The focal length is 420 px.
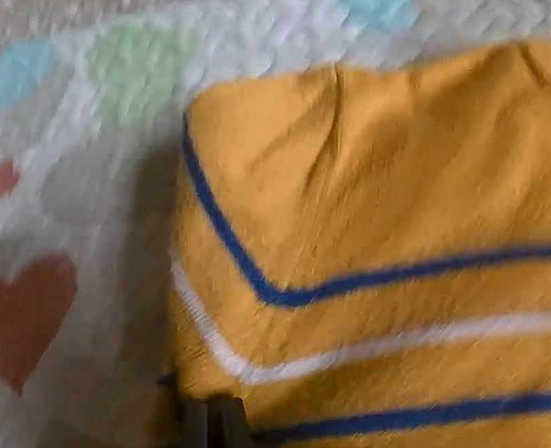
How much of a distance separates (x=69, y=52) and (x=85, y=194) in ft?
0.43

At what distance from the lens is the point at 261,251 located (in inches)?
6.05

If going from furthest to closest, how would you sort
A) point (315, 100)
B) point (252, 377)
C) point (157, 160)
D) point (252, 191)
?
1. point (157, 160)
2. point (315, 100)
3. point (252, 191)
4. point (252, 377)

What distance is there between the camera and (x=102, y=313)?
0.665 ft

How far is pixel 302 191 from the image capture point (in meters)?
0.17

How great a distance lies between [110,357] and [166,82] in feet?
0.61

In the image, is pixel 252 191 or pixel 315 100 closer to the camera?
pixel 252 191

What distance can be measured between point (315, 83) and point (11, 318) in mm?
215

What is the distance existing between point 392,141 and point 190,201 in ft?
0.30

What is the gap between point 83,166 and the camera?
0.27 metres

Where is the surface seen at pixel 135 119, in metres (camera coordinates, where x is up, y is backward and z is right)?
(0.075, -0.274, -0.093)

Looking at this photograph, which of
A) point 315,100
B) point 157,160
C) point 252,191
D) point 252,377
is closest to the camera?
point 252,377

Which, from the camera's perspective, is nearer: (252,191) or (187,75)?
(252,191)

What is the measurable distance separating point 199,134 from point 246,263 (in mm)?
59

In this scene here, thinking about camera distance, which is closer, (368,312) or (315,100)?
(368,312)

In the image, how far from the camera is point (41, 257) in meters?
0.23

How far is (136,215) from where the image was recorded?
0.775ft

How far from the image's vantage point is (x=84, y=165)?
26.9 centimetres

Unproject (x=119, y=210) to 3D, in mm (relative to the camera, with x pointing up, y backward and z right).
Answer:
(10, -242, -93)

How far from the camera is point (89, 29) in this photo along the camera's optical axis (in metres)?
0.28

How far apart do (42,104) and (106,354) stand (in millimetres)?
228

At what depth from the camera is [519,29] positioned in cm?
21.5

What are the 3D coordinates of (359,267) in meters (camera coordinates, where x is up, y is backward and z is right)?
(-0.015, -0.149, 0.030)
